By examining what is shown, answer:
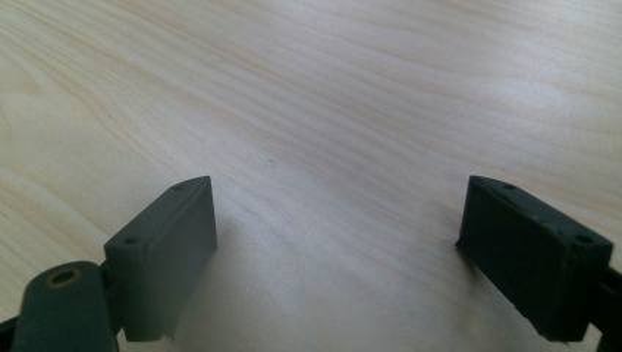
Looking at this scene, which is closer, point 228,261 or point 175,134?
point 228,261

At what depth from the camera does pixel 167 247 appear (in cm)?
6.2

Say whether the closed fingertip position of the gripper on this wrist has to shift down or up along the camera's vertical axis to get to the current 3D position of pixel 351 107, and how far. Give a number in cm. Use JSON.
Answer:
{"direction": "up", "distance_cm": 3.6}

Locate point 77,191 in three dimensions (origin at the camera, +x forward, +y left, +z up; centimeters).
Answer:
(11.1, 8.2, -0.5)

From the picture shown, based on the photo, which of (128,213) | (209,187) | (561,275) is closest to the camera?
(561,275)

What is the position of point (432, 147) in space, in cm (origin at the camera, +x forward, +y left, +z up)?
(12.0, -4.6, 1.1)

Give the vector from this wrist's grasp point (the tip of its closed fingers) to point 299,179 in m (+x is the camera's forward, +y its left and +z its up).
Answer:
(0.001, 0.012, 0.007)

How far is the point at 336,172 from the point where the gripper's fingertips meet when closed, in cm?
1.0

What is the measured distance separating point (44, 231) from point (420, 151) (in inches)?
5.22

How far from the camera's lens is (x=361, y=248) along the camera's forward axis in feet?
0.332

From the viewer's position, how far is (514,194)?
78mm

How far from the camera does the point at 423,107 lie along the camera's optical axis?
129 mm

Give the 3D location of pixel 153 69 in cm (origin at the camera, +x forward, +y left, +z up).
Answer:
(14.0, 6.9, 4.7)

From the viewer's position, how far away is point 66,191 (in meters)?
0.111

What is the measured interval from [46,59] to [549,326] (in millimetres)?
205

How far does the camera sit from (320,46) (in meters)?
0.147

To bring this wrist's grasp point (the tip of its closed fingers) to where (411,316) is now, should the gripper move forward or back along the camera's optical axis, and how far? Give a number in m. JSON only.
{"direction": "back", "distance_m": 0.021}

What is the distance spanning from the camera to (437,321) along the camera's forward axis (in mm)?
91

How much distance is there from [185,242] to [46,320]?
2.8 centimetres

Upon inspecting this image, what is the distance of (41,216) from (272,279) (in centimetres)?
8.2

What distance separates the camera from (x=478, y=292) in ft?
0.310

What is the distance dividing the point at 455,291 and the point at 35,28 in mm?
214

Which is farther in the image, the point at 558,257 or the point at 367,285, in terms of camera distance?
the point at 367,285

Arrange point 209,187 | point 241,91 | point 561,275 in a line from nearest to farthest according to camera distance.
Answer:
point 561,275 < point 209,187 < point 241,91

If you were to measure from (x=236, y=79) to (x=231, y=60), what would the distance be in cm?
1.2

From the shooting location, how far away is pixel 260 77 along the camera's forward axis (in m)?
0.137
